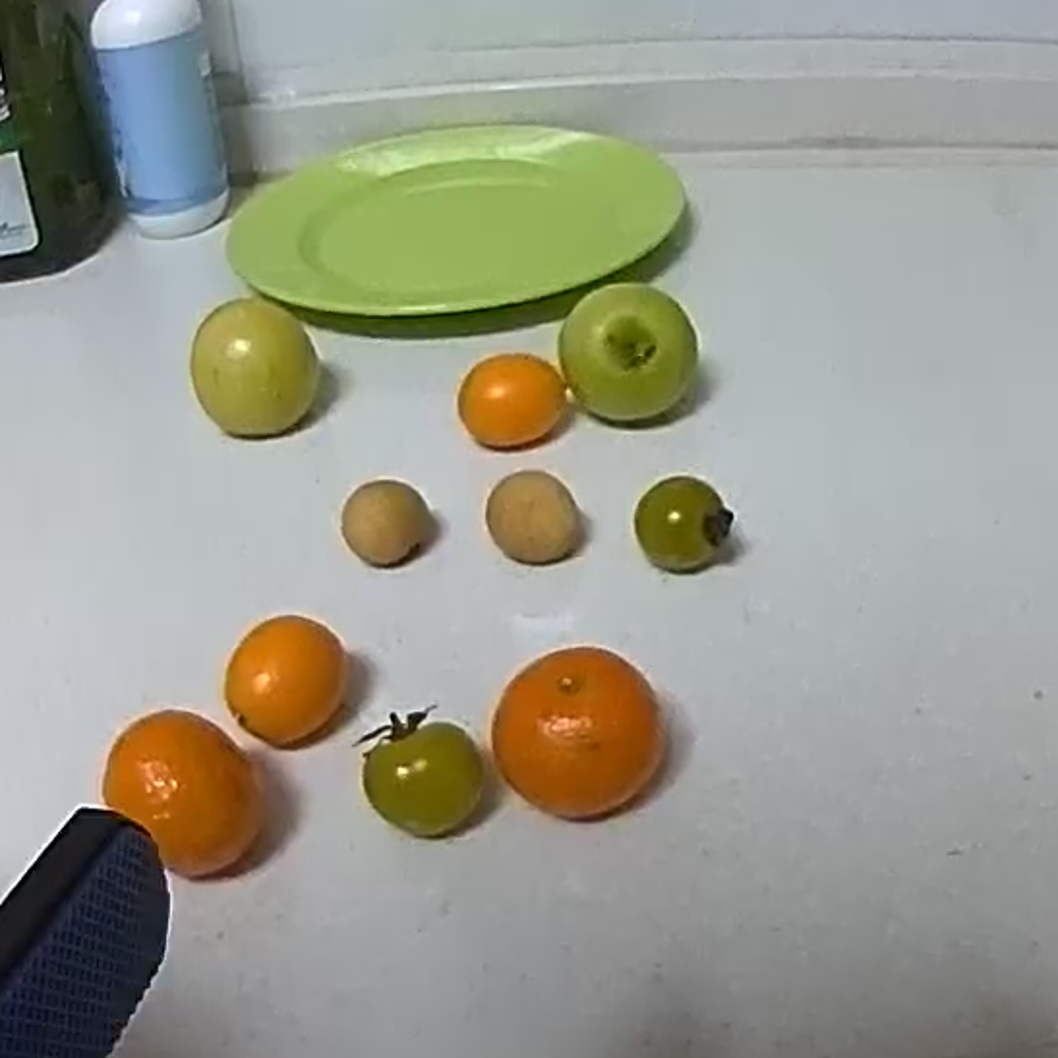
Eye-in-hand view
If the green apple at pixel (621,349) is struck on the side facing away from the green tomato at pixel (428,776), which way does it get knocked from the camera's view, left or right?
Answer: left
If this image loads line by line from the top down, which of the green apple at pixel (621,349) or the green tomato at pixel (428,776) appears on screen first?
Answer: the green apple
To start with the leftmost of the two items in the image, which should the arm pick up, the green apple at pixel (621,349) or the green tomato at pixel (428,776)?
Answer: the green tomato
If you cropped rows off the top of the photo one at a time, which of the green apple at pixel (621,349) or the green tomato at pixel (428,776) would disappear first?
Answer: the green apple
